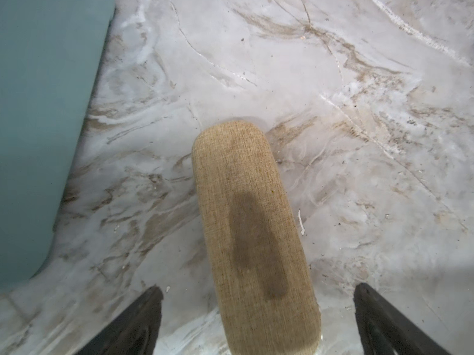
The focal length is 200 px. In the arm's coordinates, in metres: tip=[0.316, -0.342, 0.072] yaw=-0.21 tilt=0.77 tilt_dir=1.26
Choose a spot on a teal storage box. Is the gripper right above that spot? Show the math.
Teal storage box: pixel (16, 117)
Going straight down, the gripper lands at: (252, 285)
Error right in the image ≈ -0.140 m
Error up in the image ≈ 0.089 m
Image right, in the arm's axes = (cos(yaw), sin(yaw)) = (cos(-0.21), sin(-0.21)) = (0.978, -0.208)
Image up, in the arm's axes = (-sin(yaw), cos(yaw)) = (0.208, 0.978)
Move = error right × image right + error up × image up = -0.140 × (0.978, -0.208) + 0.089 × (0.208, 0.978) = (-0.118, 0.116) m
Target = tip + move = (0.316, -0.342) + (-0.118, 0.116) = (0.198, -0.226) m
Distance to move = √((-0.118)² + 0.116²) = 0.165 m
Lined up (within 0.02 m)? 0.165 ≥ 0.02, so no
